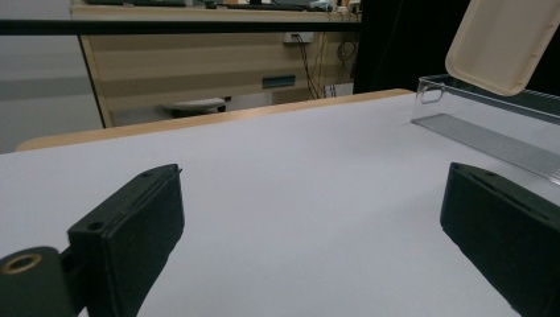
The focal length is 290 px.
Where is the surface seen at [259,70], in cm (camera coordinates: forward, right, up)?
(156.0, -11.5, 47.8)

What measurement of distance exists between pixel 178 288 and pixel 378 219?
0.175m

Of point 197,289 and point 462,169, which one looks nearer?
point 462,169

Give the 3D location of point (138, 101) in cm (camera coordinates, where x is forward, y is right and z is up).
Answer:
(134.9, -67.4, 27.2)

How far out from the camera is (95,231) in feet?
0.185

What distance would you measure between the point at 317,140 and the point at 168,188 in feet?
1.101

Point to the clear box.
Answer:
(488,124)

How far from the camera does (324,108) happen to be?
526mm

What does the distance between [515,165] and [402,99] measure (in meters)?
0.275

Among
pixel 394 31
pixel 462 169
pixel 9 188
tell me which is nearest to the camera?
pixel 462 169

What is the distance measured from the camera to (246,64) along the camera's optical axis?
150.7 cm

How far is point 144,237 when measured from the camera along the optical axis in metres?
0.070

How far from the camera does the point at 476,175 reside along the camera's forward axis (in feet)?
0.276

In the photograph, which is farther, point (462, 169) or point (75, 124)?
point (75, 124)

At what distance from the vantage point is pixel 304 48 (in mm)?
1615

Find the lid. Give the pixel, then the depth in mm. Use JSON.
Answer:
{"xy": [505, 40], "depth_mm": 262}

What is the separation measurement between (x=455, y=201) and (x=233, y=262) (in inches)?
6.51

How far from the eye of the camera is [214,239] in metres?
0.233

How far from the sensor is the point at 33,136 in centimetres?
118.7
